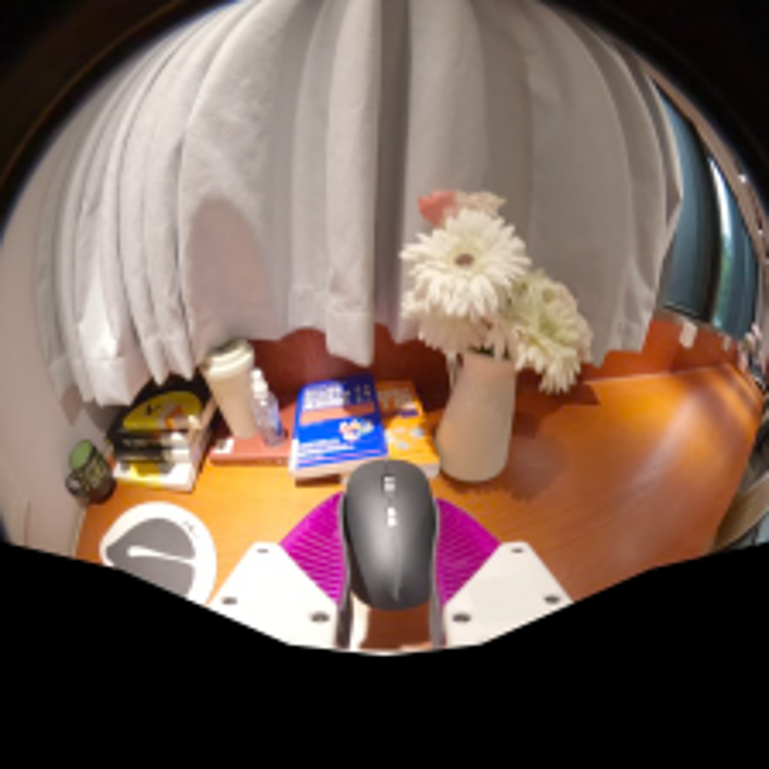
the blue book at pixel (338, 423) width: 5 inches.
direct distance the vase at pixel (475, 427)–the blue book at pixel (338, 423): 8 inches.
nearest to cam (the blue book at pixel (338, 423)|the vase at pixel (475, 427)): The vase.
